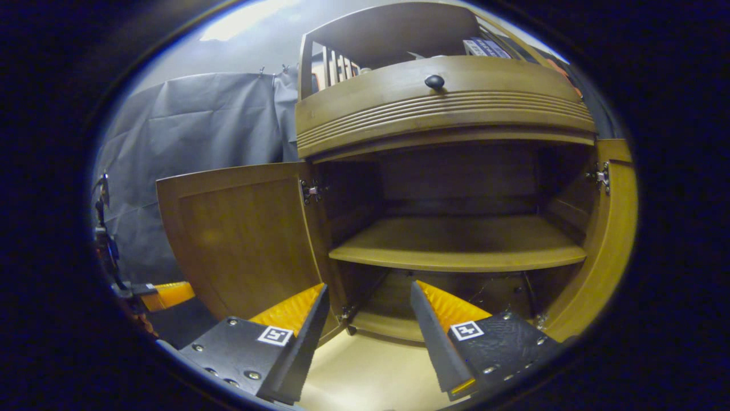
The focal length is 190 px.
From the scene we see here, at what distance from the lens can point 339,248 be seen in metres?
0.461

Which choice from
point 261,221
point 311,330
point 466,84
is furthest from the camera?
point 261,221

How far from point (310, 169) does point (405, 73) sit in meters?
0.313

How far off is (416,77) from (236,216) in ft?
1.355

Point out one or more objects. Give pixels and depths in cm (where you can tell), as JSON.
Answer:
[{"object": "dark knob", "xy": [434, 81], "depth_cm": 20.1}, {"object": "wooden shoe cabinet", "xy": [445, 108]}, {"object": "inner shelf", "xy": [462, 245]}]

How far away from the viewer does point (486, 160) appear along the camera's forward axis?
0.507m

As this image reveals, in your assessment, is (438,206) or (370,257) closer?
(370,257)

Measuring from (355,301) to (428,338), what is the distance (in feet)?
1.685

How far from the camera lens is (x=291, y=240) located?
366mm

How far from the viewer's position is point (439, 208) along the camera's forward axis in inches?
25.19

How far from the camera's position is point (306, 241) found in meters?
0.400

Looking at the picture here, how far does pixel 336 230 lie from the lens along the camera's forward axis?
481 mm

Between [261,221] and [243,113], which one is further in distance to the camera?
[243,113]

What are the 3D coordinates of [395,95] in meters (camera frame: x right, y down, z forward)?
(0.050, -0.222, 0.255)

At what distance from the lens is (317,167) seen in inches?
16.73

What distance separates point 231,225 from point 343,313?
42.2 centimetres

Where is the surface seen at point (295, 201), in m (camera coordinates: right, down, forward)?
(-0.152, -0.021, 0.378)

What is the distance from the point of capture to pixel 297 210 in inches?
15.03
